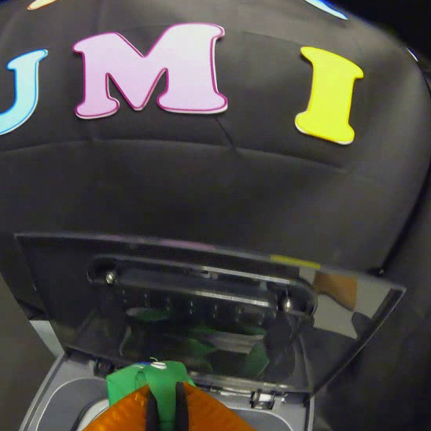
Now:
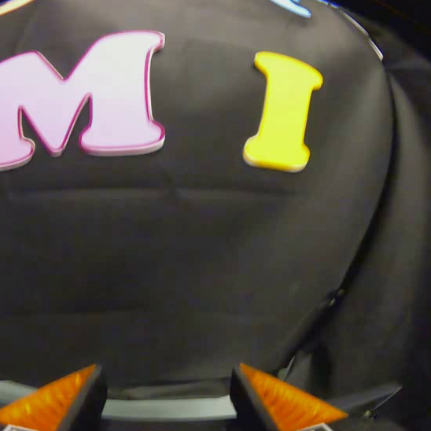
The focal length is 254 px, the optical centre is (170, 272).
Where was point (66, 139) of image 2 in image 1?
[146, 100]
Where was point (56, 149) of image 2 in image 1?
[137, 106]
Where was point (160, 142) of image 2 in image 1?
[223, 108]
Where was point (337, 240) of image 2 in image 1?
[378, 214]
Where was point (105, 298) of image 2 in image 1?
[167, 239]
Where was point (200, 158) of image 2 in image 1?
[259, 125]
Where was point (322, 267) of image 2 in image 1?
[363, 237]
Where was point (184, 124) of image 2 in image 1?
[243, 96]
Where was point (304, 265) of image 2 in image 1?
[347, 232]
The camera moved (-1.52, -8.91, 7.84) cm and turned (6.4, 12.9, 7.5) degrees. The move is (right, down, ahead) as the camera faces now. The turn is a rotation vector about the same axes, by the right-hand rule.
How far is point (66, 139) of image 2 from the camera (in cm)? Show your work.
In image 1: (146, 100)
Lens distortion: too large to triangulate
Depth by eye ≈ 39.0 cm
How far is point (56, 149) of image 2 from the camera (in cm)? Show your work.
In image 1: (137, 106)
Lens distortion: too large to triangulate
Depth by eye ≈ 39.8 cm
